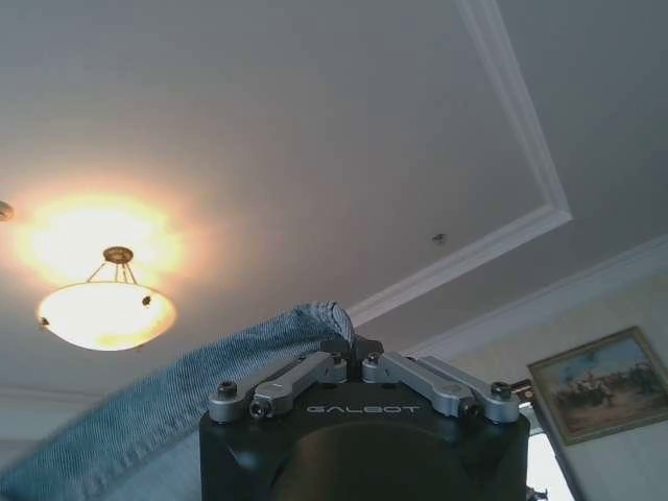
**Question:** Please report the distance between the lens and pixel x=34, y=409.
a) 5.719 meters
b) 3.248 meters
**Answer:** b)

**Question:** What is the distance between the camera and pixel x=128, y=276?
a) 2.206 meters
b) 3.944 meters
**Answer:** a)

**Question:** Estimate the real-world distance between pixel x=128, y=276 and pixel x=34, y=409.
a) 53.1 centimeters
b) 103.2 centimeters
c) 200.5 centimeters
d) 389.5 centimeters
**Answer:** c)

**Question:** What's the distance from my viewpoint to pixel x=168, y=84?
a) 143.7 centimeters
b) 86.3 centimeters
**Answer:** a)

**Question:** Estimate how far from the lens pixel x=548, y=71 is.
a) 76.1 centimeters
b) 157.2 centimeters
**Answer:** b)

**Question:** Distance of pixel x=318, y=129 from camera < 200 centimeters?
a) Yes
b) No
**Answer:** a)

